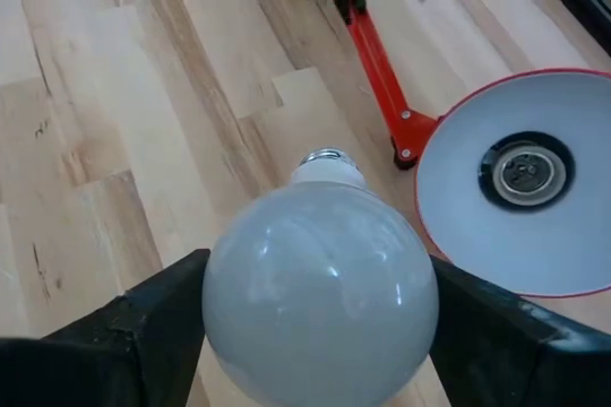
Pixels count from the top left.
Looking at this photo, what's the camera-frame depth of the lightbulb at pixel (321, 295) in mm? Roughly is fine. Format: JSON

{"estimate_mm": 76}

